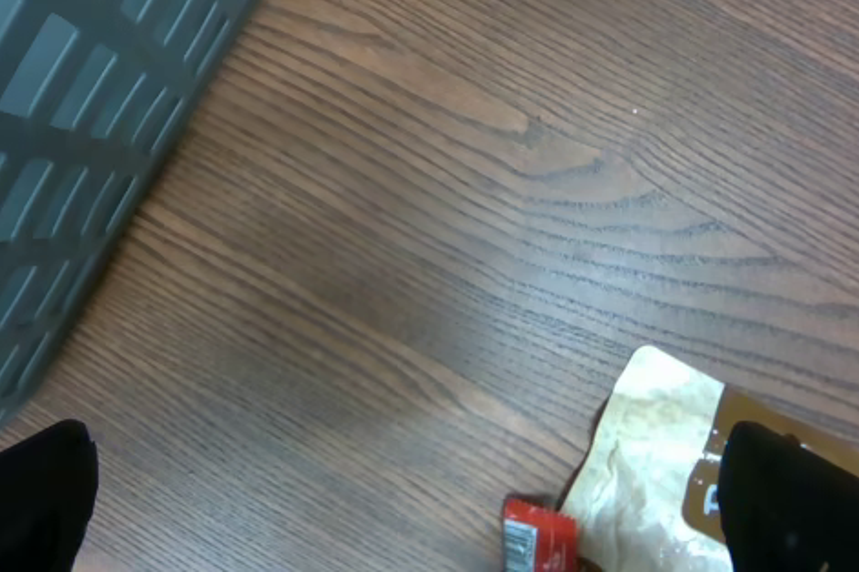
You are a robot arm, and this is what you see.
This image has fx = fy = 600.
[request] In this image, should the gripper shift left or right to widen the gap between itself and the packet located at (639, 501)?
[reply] left
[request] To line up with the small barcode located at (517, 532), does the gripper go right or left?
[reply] right
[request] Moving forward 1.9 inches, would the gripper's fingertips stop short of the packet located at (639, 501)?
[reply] yep
